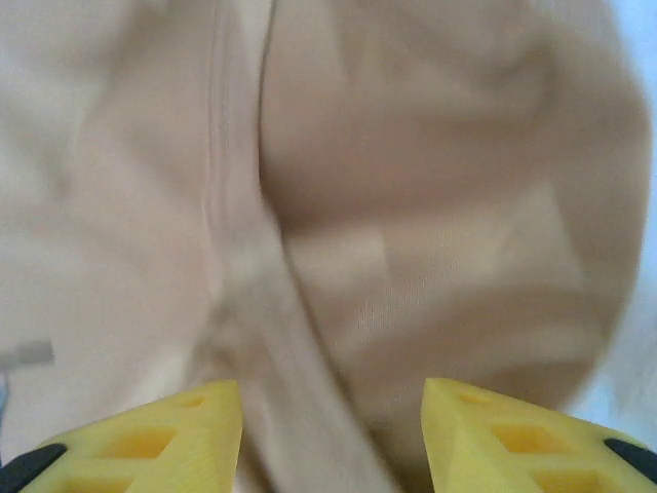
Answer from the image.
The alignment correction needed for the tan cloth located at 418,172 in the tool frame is 21 mm right and 46 mm up.
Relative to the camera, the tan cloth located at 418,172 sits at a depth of 96 mm.
